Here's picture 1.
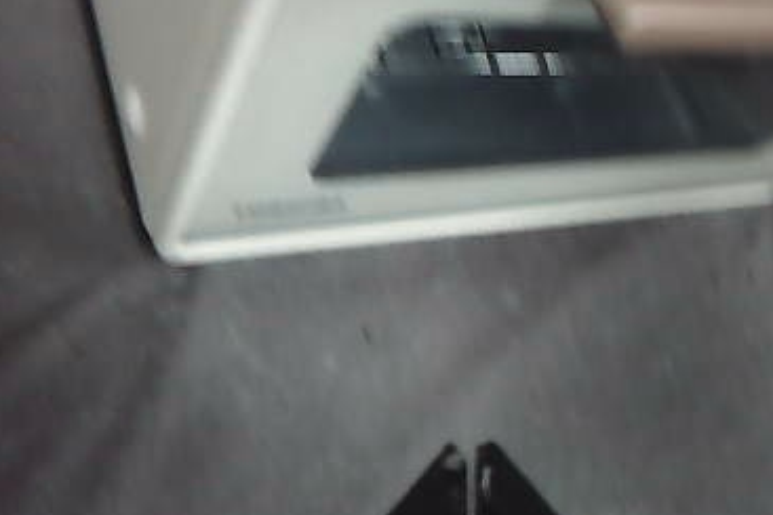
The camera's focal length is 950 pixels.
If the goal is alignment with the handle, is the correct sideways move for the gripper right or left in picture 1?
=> Right.
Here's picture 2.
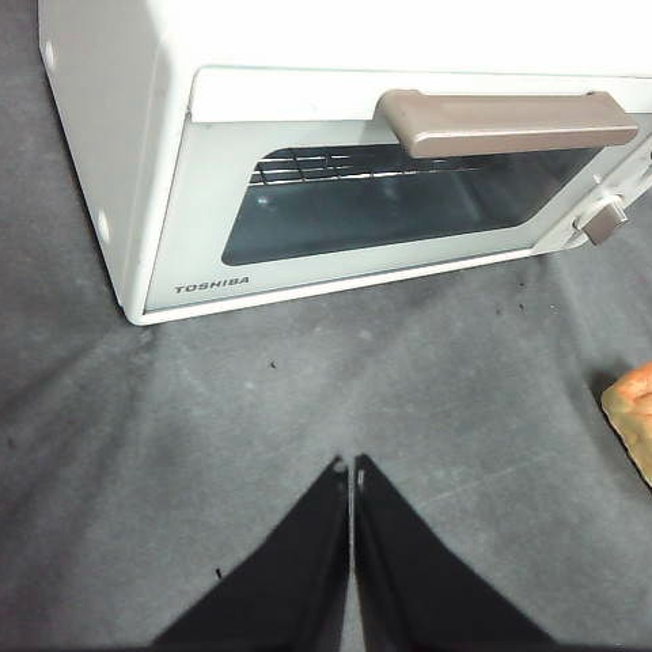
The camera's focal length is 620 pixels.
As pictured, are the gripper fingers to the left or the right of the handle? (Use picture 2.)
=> Left.
